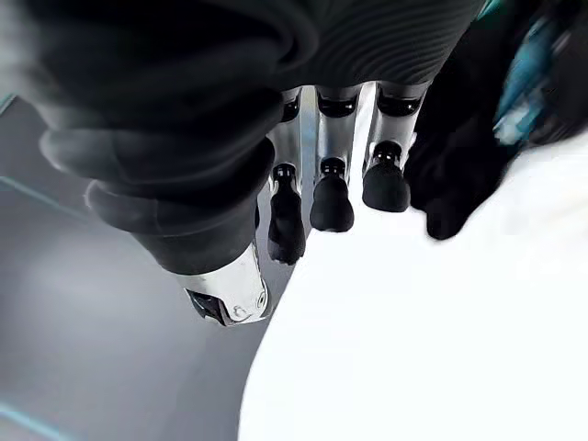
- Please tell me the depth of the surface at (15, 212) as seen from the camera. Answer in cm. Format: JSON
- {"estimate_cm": 91.6}
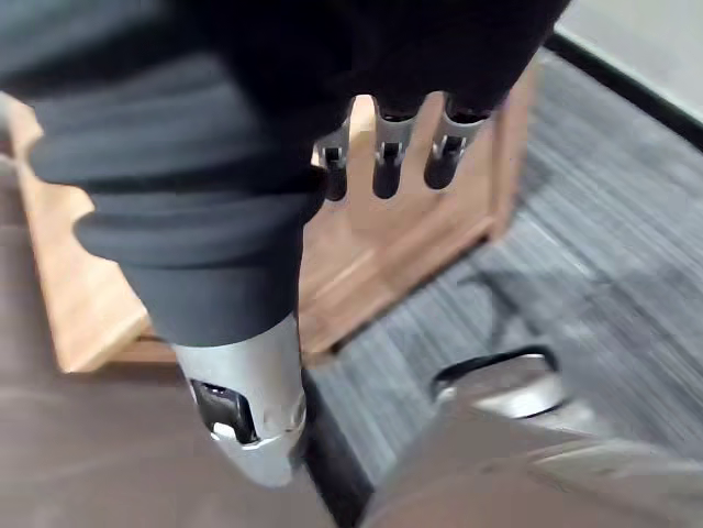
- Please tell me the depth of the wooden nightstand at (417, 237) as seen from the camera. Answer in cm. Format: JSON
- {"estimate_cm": 42.9}
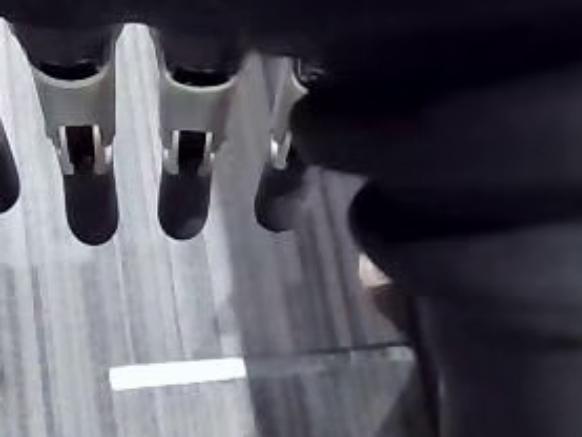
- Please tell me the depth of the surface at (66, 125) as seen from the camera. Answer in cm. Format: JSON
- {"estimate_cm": 15.5}
